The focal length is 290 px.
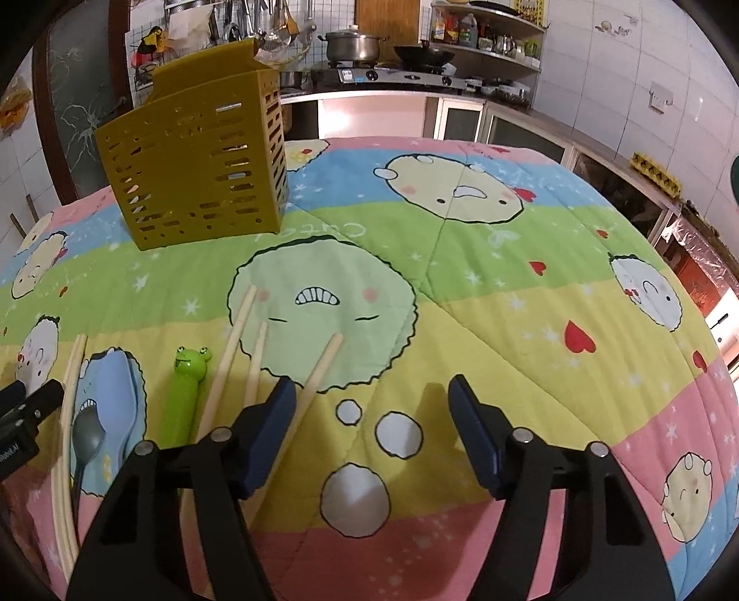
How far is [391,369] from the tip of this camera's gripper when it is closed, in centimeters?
1.5

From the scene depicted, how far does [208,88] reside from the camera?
0.403ft

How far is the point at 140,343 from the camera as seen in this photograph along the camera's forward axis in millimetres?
137

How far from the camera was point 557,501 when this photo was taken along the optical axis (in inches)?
3.48

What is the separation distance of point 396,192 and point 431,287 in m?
0.122

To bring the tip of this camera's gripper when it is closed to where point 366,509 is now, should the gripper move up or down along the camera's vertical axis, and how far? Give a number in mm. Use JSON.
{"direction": "down", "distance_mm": 48}

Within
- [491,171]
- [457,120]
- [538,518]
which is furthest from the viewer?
[457,120]

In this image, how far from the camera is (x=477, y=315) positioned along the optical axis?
0.161 metres

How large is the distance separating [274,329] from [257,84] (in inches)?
6.14

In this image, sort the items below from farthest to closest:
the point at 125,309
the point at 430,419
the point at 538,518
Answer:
1. the point at 125,309
2. the point at 430,419
3. the point at 538,518

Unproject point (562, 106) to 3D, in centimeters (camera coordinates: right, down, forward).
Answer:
(120.5, -124.0, 115.1)

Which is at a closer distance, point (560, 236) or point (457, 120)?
point (560, 236)

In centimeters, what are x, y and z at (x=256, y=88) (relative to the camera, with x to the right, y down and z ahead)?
(-7.3, -13.7, 13.3)

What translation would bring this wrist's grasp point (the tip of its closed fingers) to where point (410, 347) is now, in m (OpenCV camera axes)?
(0.020, -0.013, 0.019)

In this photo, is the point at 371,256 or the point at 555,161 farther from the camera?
the point at 555,161

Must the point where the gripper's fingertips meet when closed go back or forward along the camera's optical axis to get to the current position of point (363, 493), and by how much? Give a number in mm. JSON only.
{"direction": "back", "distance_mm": 30}

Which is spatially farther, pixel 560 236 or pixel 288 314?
pixel 560 236

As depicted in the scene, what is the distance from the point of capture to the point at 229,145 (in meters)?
0.158

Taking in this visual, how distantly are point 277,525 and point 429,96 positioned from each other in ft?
4.849

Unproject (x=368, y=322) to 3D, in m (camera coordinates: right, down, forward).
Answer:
(-0.001, 0.010, 0.157)

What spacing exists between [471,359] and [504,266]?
0.274 ft

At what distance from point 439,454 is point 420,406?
25 mm

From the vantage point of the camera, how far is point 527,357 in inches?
5.56

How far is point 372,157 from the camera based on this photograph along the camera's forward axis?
11.80 inches

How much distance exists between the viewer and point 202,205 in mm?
189

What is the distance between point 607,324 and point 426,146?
0.302 m

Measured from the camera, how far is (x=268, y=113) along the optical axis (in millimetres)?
160
